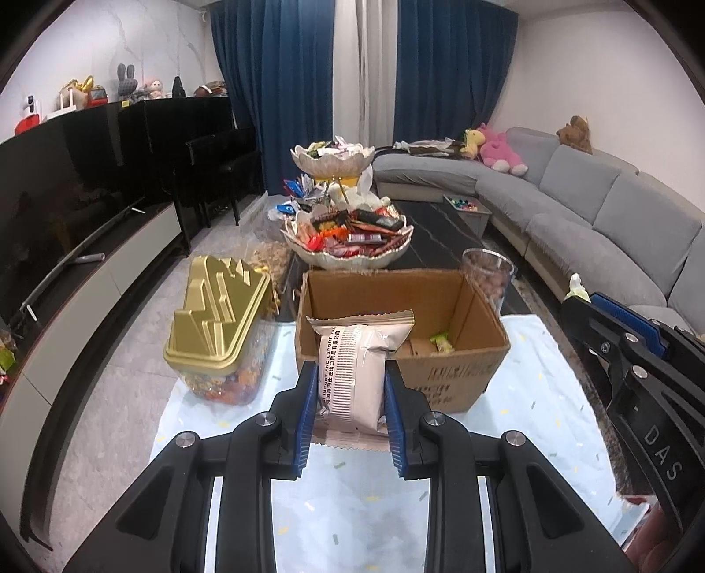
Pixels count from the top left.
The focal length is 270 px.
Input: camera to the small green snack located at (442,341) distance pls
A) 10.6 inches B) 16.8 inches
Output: B
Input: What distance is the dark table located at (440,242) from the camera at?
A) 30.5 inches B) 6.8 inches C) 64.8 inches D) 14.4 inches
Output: A
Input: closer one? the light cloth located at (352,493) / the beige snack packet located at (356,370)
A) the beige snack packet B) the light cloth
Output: A
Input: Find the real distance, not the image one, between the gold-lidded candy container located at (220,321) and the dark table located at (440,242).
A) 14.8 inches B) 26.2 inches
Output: B
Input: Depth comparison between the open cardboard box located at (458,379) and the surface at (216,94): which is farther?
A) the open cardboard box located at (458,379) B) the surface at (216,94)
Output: B
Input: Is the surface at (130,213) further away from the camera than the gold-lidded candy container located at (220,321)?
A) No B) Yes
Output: B
